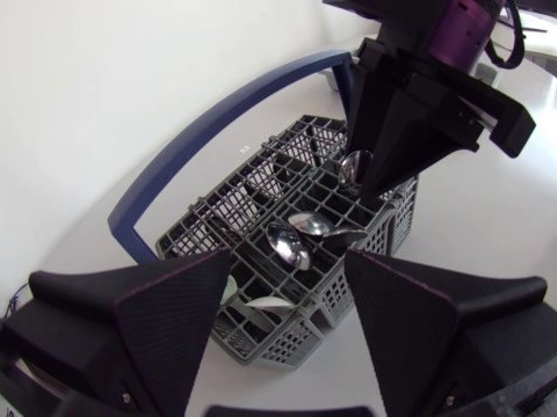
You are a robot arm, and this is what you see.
| less depth (pixel (246, 359) vs pixel (304, 377)) | pixel (246, 359) |
| depth to pixel (472, 256) | 23.7 cm |
| closer to viewer the grey lattice basket located at (196, 226) vs pixel (218, 170) | the grey lattice basket located at (196, 226) |
| farther one between pixel (197, 211) and pixel (211, 51) | pixel (211, 51) |
| pixel (178, 272) range from camera | 6.7 cm |
